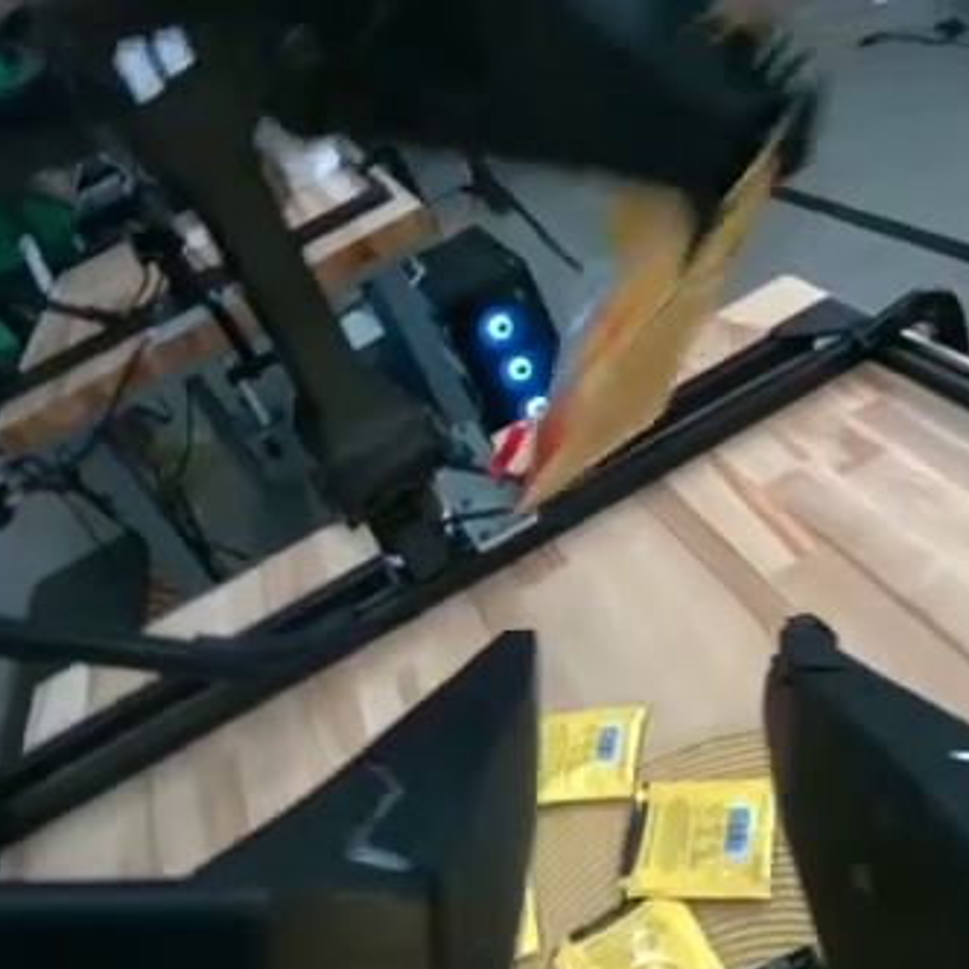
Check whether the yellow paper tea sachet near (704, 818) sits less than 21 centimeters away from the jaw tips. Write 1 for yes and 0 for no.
0
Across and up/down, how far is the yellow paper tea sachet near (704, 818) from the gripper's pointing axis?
right: 5.0 centimeters / down: 24.2 centimeters
